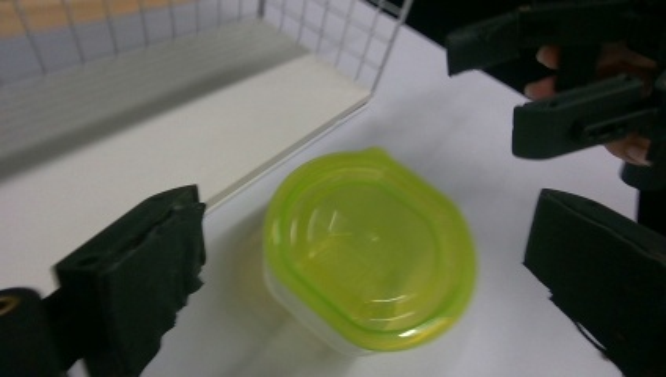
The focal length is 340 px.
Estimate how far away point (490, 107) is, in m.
0.393
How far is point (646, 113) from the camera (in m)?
0.115
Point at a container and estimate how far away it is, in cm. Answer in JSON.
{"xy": [369, 248], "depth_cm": 16.3}
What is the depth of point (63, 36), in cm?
26.5
